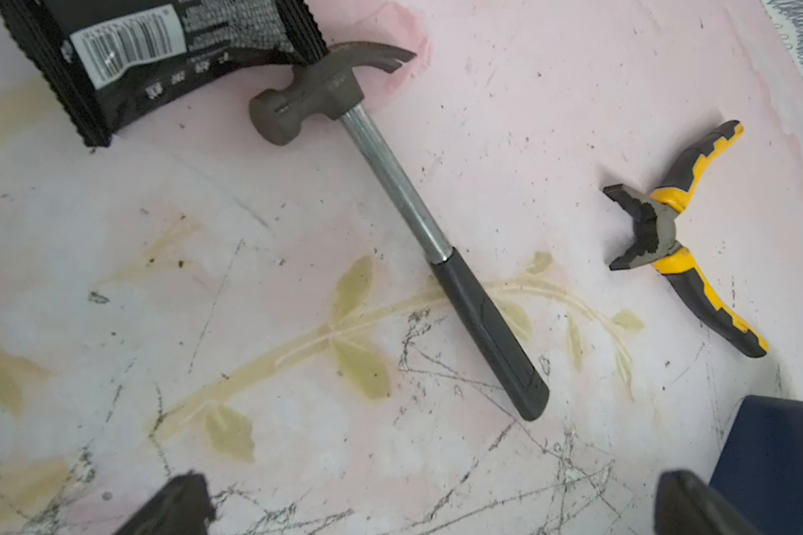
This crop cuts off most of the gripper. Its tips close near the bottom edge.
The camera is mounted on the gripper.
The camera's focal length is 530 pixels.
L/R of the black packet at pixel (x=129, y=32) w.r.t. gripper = left
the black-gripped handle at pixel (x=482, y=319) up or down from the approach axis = down
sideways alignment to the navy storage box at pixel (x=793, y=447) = 8in right
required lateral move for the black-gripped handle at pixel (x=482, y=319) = right
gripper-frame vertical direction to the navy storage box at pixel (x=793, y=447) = down
